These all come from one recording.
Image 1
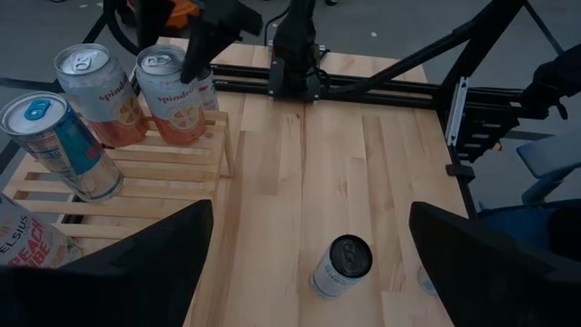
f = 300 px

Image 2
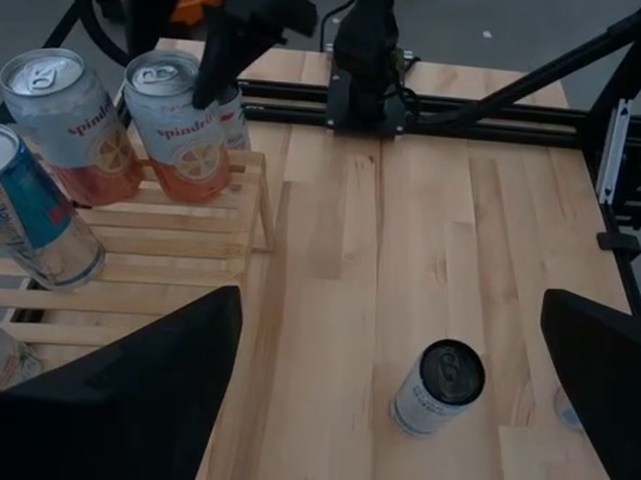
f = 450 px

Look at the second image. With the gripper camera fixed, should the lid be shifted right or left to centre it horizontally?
right
